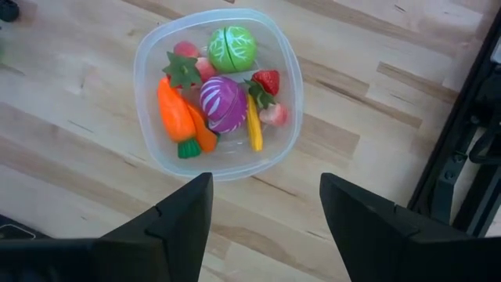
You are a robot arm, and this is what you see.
(1) How wide do my fingers need to spread to hold the orange carrot at [174, 113]? In metres, please. Just the number.
Solution: 0.030
(2) Quick one: depth of the orange carrot at [174, 113]? In metres, please. Just the number.
Solution: 0.267
(3) What is the length of the orange carrot at [174, 113] at its widest or tallest, whichever is longer? In metres, please. Just the number.
Solution: 0.089
(4) Give me the direct distance from the orange carrot at [174, 113] to the red strawberry at [267, 77]. In metres, please. Just the number.
Solution: 0.104
